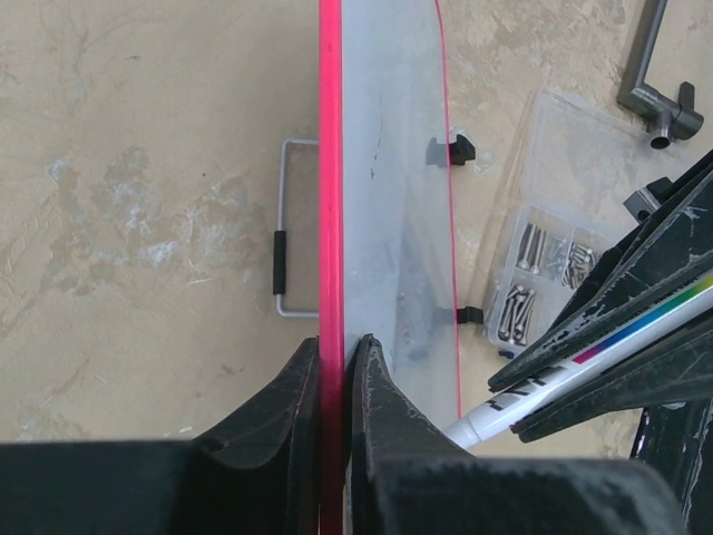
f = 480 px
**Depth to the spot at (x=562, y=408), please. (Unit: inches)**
Around 5.2in.

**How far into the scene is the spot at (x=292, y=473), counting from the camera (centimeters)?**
Around 8.0cm.

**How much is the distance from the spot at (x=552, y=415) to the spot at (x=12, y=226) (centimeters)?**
Around 39.4cm.

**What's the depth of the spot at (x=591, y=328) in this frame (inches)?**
Around 5.1in.

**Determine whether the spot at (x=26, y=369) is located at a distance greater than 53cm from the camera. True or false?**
False.

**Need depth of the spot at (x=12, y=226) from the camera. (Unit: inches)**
Around 14.2in.

